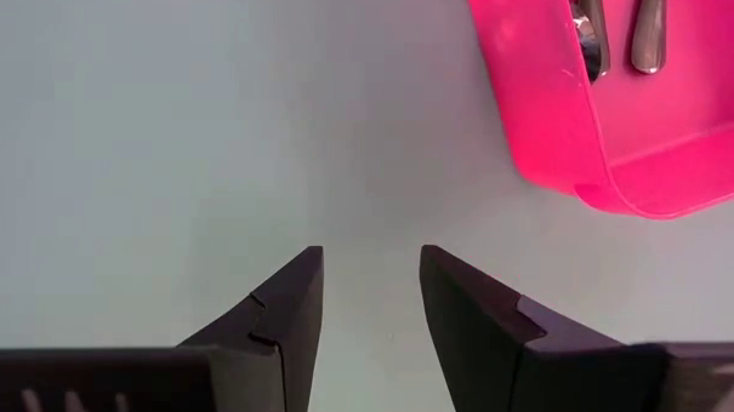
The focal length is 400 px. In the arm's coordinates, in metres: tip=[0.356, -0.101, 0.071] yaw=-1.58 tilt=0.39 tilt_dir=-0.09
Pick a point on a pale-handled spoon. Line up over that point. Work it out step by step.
Pale-handled spoon: pixel (649, 43)
Going straight down, the gripper lands at: (362, 247)
Offset right in the image ~ 0.138 m
Offset up in the image ~ 0.099 m
Image right, in the arm's axes = (cos(yaw), sin(yaw)) = (cos(-1.58), sin(-1.58)) = (-0.009, -1.000)
Image up, in the arm's axes = (-sin(yaw), cos(yaw)) = (1.000, -0.009)
Move = offset right * image right + offset up * image up = 0.138 * (-0.009, -1.000) + 0.099 * (1.000, -0.009) = (0.098, -0.139) m
Target = tip + move = (0.356, -0.101) + (0.098, -0.139) = (0.454, -0.240) m
Distance to move = sqrt(0.098**2 + (-0.139)**2) = 0.170 m
Lined up before the move (within 0.02 m)? 0.170 >= 0.02, so no
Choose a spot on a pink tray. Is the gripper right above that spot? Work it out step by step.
Pink tray: pixel (621, 141)
Going straight down, the gripper lands at: (362, 247)
Offset right in the image ~ 0.130 m
Offset up in the image ~ 0.053 m
Image right, in the arm's axes = (cos(yaw), sin(yaw)) = (cos(-1.58), sin(-1.58)) = (-0.009, -1.000)
Image up, in the arm's axes = (-sin(yaw), cos(yaw)) = (1.000, -0.009)
Move = offset right * image right + offset up * image up = 0.130 * (-0.009, -1.000) + 0.053 * (1.000, -0.009) = (0.052, -0.130) m
Target = tip + move = (0.356, -0.101) + (0.052, -0.130) = (0.408, -0.231) m
Distance to move = sqrt(0.052**2 + (-0.130)**2) = 0.140 m
Lined up (within 0.02 m)? 0.140 >= 0.02, so no
